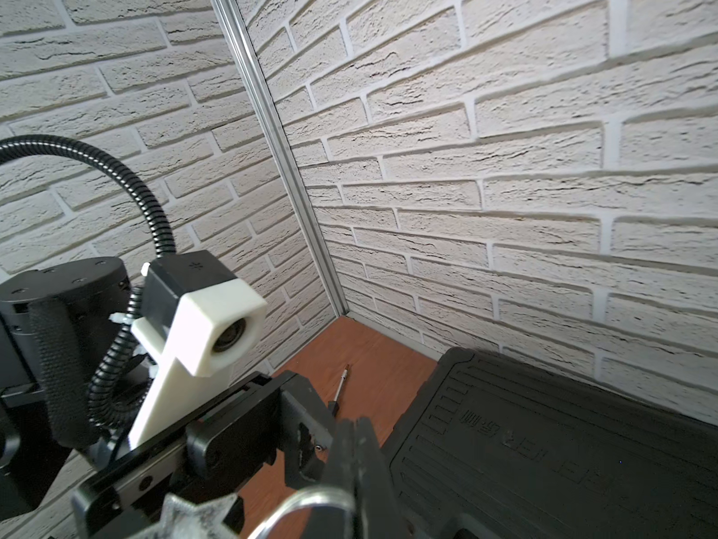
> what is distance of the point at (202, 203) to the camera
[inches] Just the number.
25.3
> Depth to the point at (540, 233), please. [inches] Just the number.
14.7
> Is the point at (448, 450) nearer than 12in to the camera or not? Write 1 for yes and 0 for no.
0
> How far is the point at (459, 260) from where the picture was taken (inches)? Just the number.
19.7
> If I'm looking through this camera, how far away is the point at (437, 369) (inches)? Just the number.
20.2
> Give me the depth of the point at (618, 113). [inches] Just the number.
10.6
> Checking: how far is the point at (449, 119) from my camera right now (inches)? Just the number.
15.3
